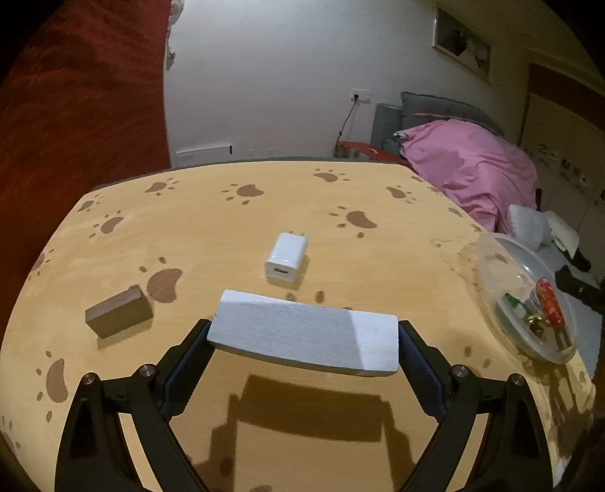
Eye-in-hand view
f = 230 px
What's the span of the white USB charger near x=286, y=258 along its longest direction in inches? 1.9
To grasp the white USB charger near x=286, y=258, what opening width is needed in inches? 1.2
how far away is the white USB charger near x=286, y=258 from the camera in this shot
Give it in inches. 8.0
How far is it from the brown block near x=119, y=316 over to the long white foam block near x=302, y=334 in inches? 6.0
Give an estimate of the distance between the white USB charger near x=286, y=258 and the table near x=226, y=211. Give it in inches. 5.2
